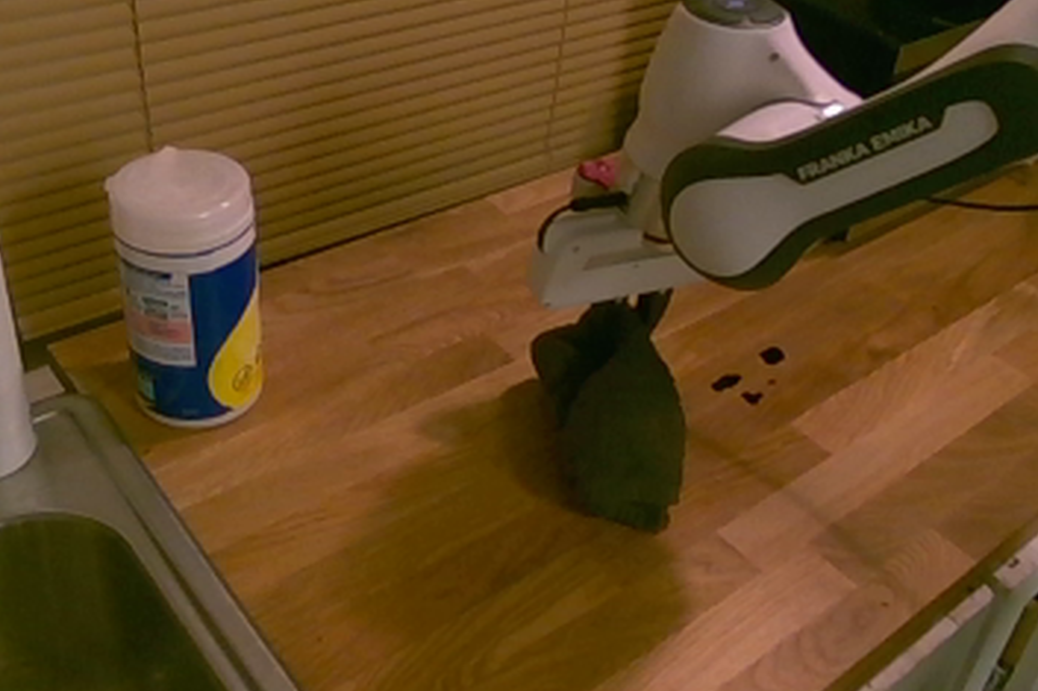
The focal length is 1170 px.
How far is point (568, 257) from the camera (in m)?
0.87
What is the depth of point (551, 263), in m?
0.88
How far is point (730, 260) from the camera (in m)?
0.72
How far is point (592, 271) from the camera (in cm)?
89.2
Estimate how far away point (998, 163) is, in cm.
62.0
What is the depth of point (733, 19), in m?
0.77
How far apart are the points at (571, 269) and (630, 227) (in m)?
0.05
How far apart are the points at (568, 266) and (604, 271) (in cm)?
3.6
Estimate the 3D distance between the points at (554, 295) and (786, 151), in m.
0.26
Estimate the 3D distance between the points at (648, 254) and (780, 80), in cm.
19.1
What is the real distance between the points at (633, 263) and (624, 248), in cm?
1.9
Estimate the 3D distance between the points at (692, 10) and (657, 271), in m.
0.23
